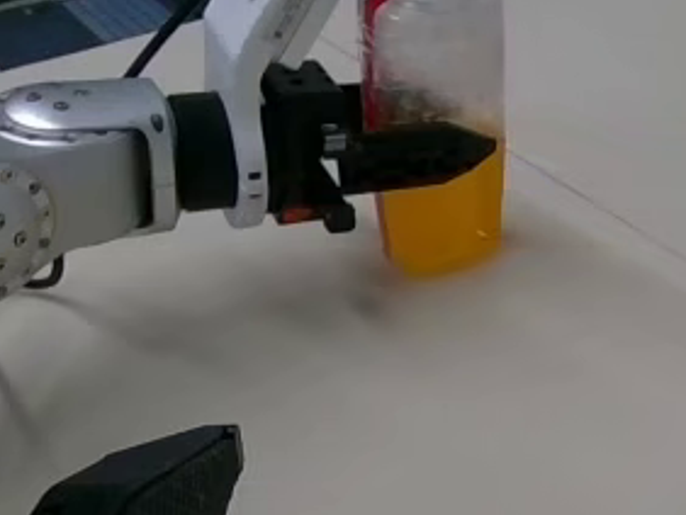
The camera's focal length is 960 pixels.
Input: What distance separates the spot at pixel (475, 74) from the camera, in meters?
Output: Depth: 0.392 meters.
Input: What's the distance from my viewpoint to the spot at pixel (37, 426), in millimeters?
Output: Its depth is about 379 millimeters.
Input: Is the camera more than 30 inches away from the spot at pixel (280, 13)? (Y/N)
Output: N.
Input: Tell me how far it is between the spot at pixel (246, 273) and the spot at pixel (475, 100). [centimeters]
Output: Just about 13.5 centimeters.
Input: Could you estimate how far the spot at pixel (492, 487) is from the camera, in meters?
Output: Its depth is about 0.327 meters.
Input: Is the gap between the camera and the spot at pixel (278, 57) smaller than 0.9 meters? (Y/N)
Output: Y.
